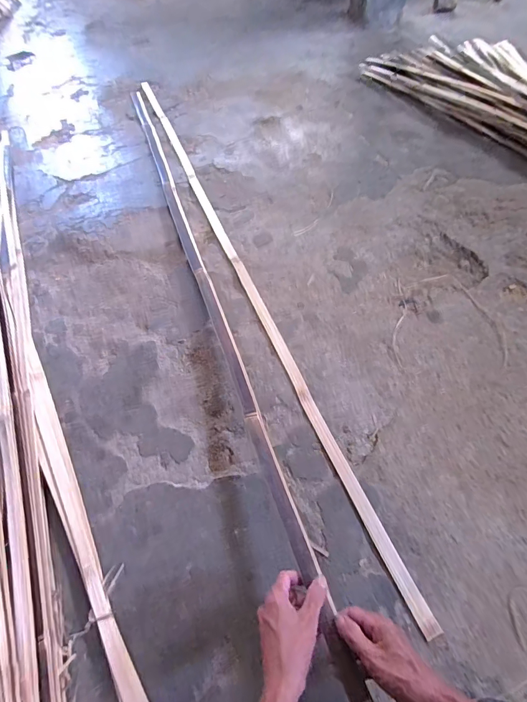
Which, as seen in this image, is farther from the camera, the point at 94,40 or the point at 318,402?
the point at 94,40

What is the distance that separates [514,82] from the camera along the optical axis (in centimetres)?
125.8

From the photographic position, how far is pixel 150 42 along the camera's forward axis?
189.1 cm

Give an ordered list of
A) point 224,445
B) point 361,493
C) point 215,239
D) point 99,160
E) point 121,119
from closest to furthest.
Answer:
point 361,493
point 224,445
point 215,239
point 99,160
point 121,119

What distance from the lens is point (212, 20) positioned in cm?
203.8

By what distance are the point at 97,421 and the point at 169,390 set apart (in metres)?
0.15

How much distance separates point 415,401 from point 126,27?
2.50 metres

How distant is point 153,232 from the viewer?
1.04 metres

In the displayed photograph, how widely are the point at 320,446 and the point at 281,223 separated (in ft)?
2.09

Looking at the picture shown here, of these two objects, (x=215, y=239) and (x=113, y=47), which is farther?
(x=113, y=47)

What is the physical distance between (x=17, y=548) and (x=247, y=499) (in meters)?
0.36

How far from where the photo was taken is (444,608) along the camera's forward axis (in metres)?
0.53

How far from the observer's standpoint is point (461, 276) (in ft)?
2.94

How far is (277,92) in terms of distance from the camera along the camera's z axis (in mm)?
1487

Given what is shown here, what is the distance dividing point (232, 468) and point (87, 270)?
2.196 feet

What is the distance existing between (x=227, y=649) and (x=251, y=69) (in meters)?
1.97

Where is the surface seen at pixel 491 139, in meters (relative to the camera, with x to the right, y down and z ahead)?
(0.697, -0.649, 1.143)

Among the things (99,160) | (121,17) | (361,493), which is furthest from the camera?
(121,17)

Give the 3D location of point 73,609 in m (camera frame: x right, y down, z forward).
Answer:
(-0.290, 0.395, 0.569)

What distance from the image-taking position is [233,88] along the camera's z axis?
1531 millimetres

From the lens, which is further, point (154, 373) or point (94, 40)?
point (94, 40)

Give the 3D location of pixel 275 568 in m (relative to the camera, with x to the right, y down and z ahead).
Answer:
(0.018, 0.336, 0.576)

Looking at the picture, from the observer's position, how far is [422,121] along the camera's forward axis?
126.7 cm
